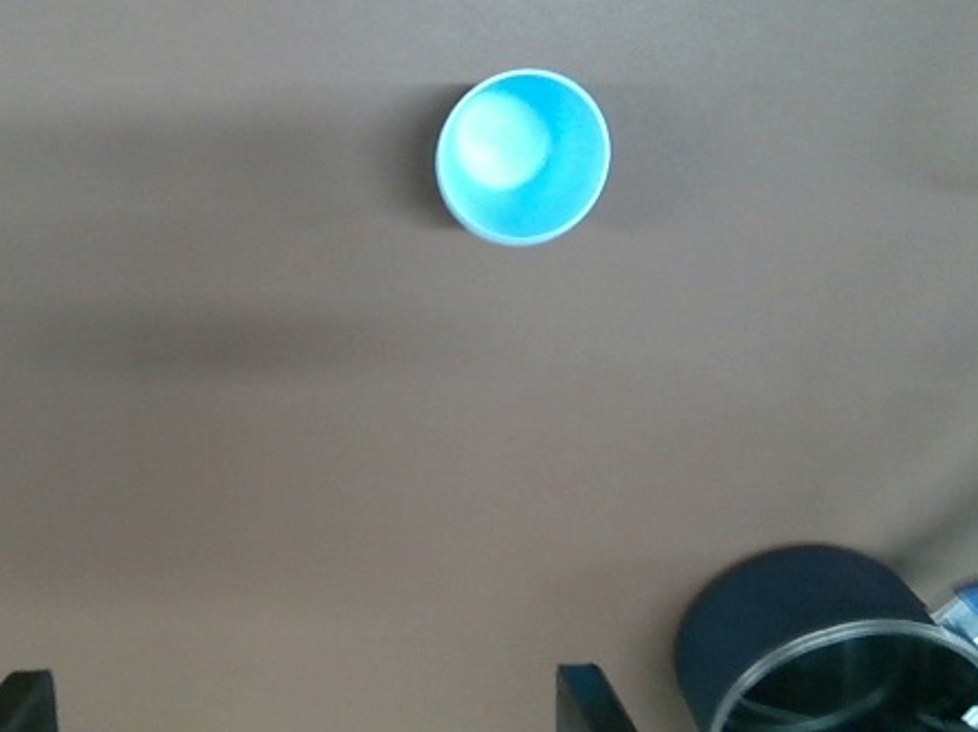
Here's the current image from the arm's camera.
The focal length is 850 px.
**Question:** gripper has to go left to reach the blue cup at (524, 143)? Answer yes or no.
**Answer:** No.

**Question:** What is the remaining forward travel for the fingers to reach the blue cup at (524, 143)? Round it.
**Answer:** 30 centimeters.

